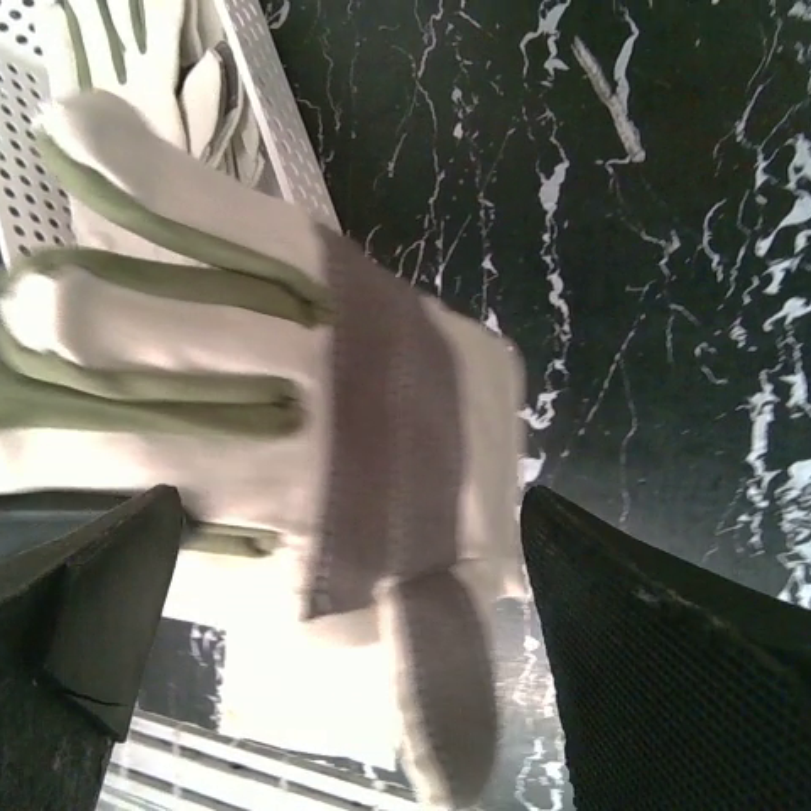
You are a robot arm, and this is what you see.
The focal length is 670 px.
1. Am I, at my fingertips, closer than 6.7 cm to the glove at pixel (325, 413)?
Yes.
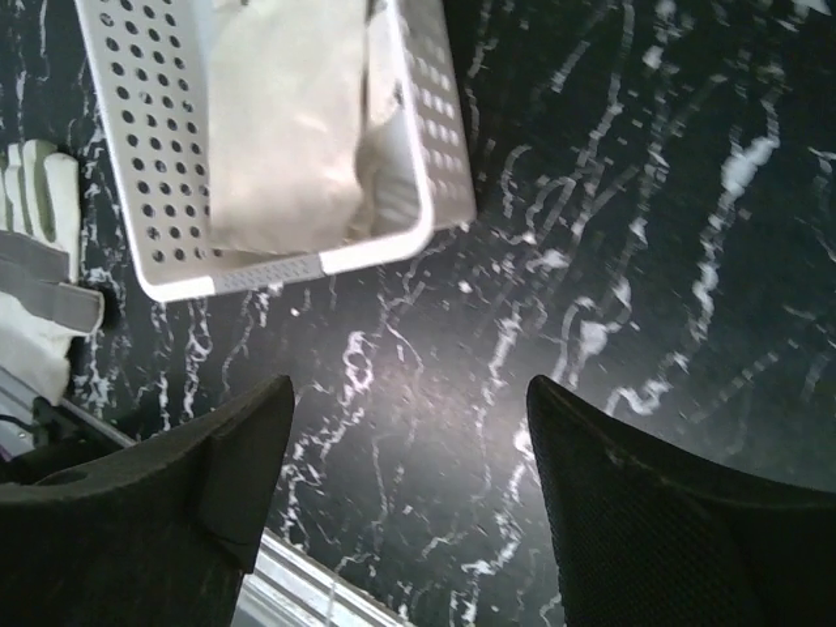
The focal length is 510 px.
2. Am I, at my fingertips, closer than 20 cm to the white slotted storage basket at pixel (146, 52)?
No.
